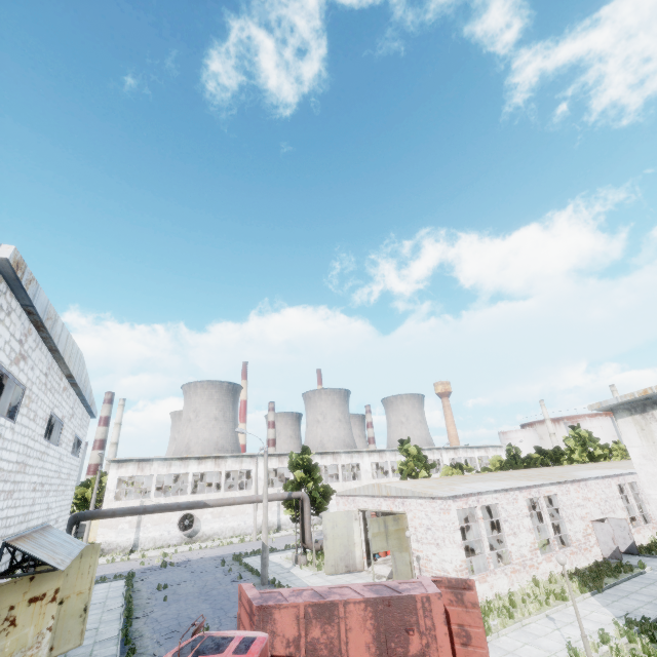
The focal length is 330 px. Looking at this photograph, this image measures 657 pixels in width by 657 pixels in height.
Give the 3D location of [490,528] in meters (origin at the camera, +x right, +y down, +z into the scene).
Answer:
(16.75, 20.68, 34.03)

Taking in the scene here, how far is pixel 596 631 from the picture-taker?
13.3m

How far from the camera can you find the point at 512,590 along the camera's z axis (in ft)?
59.3

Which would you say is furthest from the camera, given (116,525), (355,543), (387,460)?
(387,460)

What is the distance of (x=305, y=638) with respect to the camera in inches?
370

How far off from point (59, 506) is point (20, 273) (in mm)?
14985

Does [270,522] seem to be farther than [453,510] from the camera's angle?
Yes

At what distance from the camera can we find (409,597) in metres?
9.66

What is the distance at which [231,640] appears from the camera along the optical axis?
794cm

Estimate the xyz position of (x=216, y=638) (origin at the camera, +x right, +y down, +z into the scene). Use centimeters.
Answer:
(-274, 753, 800)

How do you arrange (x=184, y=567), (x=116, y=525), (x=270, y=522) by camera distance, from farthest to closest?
(x=270, y=522) > (x=116, y=525) > (x=184, y=567)

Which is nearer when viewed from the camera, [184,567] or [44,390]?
[44,390]

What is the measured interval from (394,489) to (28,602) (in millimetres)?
17916

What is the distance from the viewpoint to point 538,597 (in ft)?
54.1

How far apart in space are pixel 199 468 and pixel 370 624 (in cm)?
3924

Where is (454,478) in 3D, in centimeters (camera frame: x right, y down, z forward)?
(961, 1150, 2511)

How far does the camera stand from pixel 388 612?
9.55 meters

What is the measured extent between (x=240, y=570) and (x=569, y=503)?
2530 centimetres

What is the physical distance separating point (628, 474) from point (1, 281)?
4122 cm

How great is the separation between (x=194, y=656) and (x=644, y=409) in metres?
14.5

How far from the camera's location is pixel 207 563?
2975 centimetres

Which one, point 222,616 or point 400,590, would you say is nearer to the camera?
point 400,590

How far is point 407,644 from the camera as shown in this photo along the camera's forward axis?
9250mm
